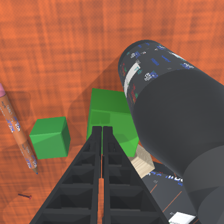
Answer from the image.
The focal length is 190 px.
* **TCP line-up move for the cube seen at (50,138):** Left 5.2 cm and down 2.0 cm.
* **the block seen at (113,115) depth along approach from the jaw tips:** 1.1 cm.
* **required lateral move for the marker seen at (14,125):** Left.
